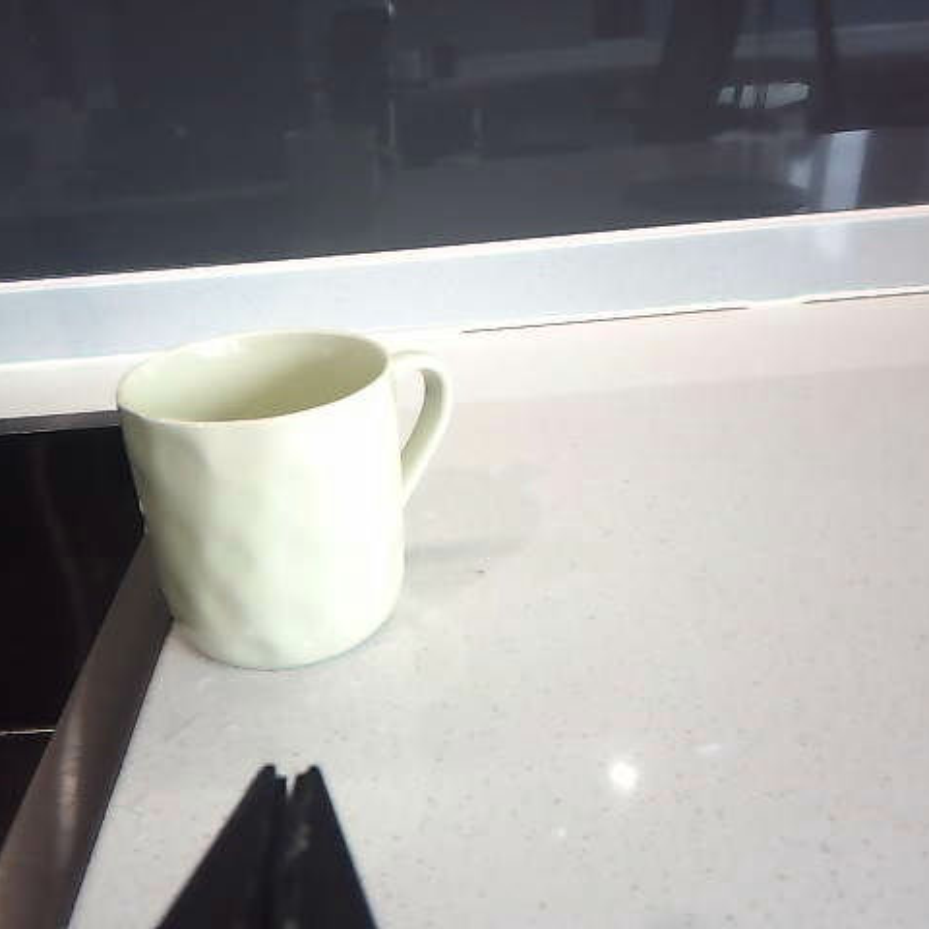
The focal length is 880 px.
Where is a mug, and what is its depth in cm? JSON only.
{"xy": [273, 469], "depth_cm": 25.3}
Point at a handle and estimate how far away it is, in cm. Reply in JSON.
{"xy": [436, 405], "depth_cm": 34.0}
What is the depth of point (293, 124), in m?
0.567
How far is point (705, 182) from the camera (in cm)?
58.5
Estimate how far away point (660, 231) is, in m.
0.586
